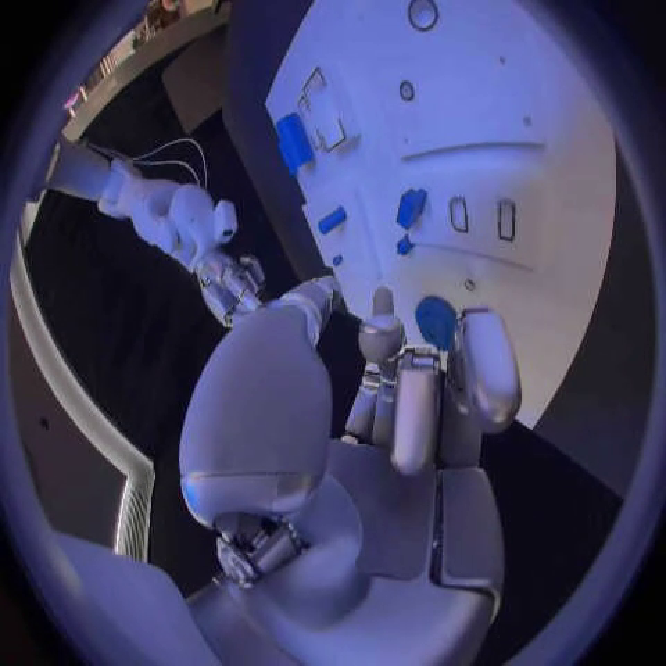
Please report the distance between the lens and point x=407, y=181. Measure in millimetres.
140 mm

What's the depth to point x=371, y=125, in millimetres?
132 mm

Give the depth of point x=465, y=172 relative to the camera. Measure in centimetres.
9.5 cm

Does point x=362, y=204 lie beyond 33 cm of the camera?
no

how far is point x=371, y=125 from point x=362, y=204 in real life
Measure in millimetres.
78 mm

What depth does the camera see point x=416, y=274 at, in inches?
7.7 in

